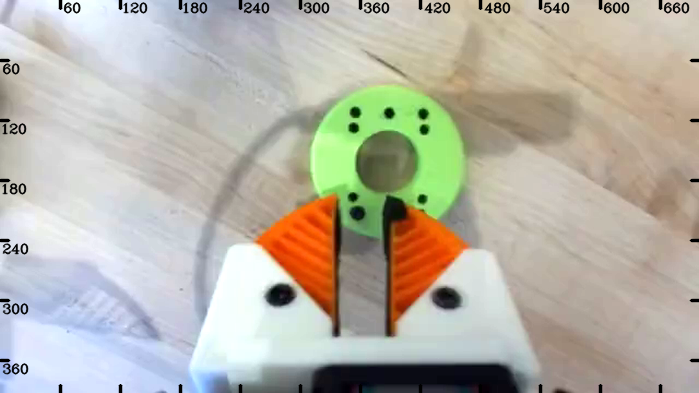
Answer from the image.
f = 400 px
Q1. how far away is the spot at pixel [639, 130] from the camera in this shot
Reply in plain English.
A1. That's 24.4 cm.

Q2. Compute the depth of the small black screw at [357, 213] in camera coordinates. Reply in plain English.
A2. 23.5 cm from the camera.

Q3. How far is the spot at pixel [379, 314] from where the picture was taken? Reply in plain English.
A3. Roughly 25.7 cm from the viewpoint.

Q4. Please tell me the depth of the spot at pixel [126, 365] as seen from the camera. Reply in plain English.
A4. 26.2 cm.

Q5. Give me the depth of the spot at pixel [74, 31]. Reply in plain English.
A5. Close to 23.5 cm.

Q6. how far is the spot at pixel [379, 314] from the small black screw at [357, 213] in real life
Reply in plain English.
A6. Looks like 7.2 cm.

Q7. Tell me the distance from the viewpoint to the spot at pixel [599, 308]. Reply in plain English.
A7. I'd say 25.8 cm.

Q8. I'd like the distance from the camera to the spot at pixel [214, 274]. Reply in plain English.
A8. Estimated at 25.4 cm.

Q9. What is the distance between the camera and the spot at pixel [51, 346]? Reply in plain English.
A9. Depth: 26.0 cm.

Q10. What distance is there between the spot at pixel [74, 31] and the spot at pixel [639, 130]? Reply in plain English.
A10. Somewhere around 34.5 cm.

